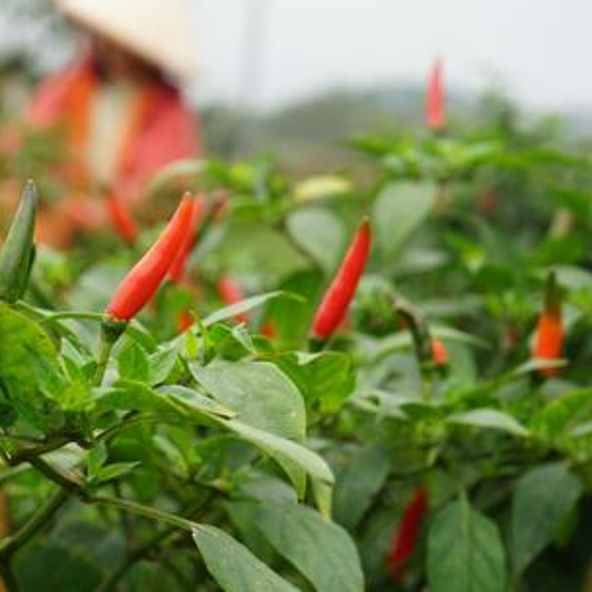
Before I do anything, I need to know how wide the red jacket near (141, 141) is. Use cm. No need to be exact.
Approximately 48 cm.
